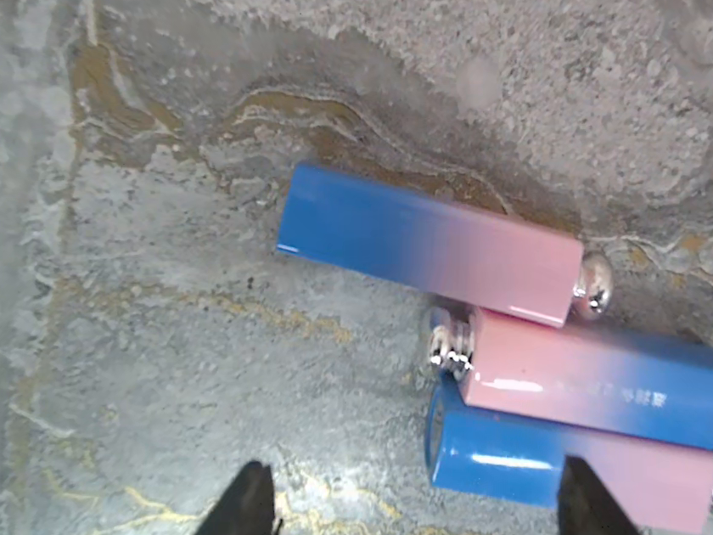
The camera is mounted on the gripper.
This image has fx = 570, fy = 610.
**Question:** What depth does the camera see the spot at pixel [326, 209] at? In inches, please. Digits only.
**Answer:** 5.1

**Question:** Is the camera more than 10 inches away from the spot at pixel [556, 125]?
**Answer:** no

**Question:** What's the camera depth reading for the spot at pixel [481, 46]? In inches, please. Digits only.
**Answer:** 5.4

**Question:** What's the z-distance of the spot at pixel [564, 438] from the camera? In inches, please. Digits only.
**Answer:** 5.5

